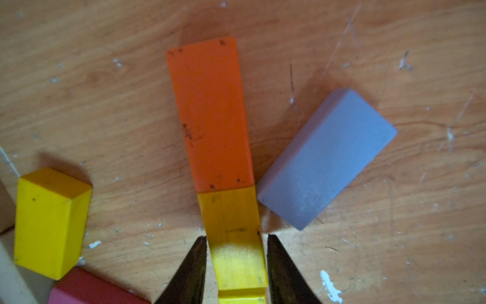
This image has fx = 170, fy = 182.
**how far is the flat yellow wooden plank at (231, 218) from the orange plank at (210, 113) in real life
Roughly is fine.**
Approx. 5 cm

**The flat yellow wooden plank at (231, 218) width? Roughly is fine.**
Approx. 3 cm

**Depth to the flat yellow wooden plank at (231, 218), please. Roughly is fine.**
Approx. 9 cm

